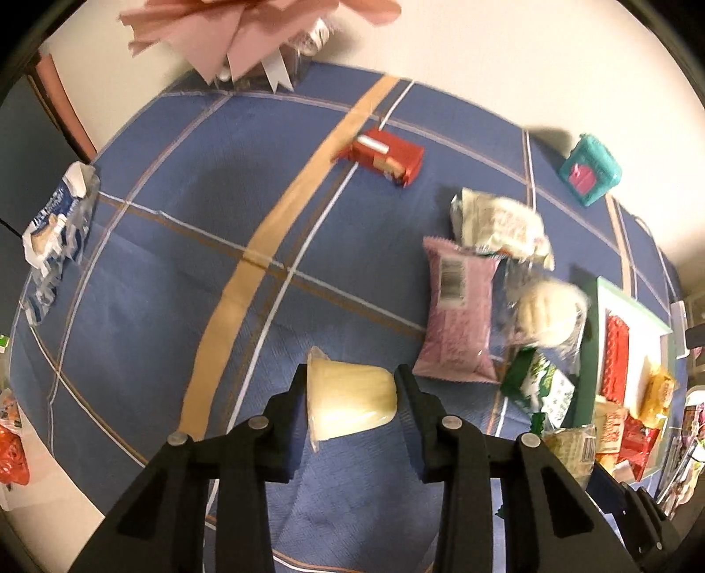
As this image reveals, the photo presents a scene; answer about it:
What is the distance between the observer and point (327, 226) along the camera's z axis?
221 millimetres

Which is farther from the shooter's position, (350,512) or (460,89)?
(460,89)

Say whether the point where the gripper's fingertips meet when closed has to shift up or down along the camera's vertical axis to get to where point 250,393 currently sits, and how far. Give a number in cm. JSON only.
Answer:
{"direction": "down", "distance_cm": 3.0}

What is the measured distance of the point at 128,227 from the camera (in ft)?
0.686

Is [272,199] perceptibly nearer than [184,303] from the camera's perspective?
No

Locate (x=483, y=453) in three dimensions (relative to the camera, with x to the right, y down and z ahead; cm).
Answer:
(3.7, 4.2, 6.0)

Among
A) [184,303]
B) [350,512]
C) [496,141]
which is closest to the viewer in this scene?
[350,512]

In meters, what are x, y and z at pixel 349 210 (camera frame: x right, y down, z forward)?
(-0.002, -0.081, 0.227)

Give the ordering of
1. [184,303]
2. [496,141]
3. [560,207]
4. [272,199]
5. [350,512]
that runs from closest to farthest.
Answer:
[350,512], [184,303], [272,199], [560,207], [496,141]

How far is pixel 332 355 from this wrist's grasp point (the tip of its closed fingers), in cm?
6.0

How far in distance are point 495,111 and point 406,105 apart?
16.5cm

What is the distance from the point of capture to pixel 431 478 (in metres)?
0.063

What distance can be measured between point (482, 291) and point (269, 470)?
0.169 meters

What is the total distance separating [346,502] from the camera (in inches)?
6.14

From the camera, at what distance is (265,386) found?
0.179m

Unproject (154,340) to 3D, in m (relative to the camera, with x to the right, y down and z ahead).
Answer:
(-0.164, 0.032, 0.180)

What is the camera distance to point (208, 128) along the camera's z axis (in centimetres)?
25.8

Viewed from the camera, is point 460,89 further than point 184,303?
Yes

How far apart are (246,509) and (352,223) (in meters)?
0.213

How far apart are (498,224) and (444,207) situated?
6.4cm

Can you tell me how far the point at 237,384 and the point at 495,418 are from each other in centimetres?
20.1

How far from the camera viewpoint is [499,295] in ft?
0.699

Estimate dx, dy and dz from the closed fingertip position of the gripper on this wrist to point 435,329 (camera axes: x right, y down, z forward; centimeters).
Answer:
(5.7, -1.6, 4.5)

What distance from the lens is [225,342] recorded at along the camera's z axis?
185 millimetres

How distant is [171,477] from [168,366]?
0.160 metres

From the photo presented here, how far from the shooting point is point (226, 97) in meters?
0.282

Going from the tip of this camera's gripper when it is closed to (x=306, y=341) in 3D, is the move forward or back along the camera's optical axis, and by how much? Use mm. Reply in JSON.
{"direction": "forward", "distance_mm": 60}
